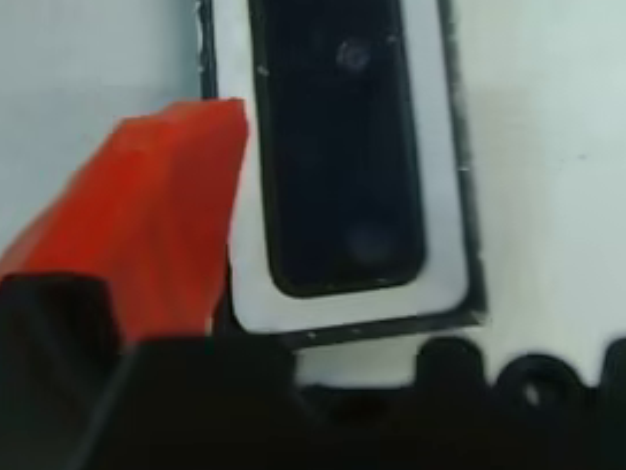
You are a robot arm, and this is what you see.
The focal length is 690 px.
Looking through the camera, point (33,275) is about 8.2 centimetres away.
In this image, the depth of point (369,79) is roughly 13.3 centimetres.
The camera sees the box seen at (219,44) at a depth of 13.5 centimetres.
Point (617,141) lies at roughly 14.7 centimetres from the camera.
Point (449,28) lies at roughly 13.2 centimetres from the camera.
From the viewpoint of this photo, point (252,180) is 13.2 centimetres away.
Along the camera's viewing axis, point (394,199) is 13.0 centimetres out.
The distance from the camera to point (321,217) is 13.0 centimetres.
